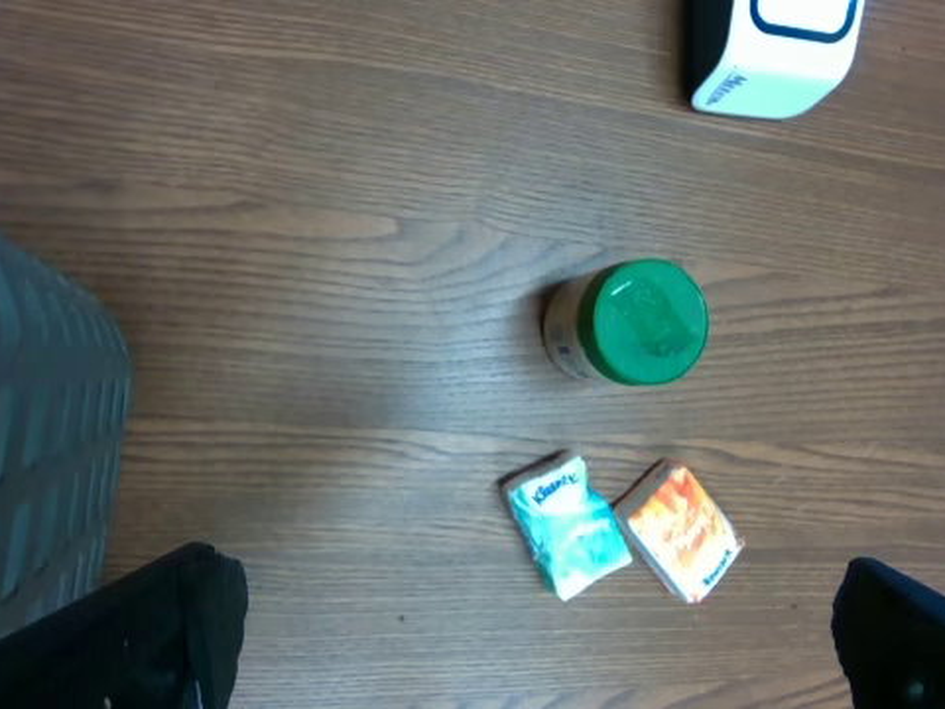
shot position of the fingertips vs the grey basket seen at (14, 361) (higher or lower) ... lower
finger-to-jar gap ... 23.9 cm
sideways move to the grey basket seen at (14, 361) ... left 14.0 cm
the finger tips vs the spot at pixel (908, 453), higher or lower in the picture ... lower
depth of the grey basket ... 17.2 cm
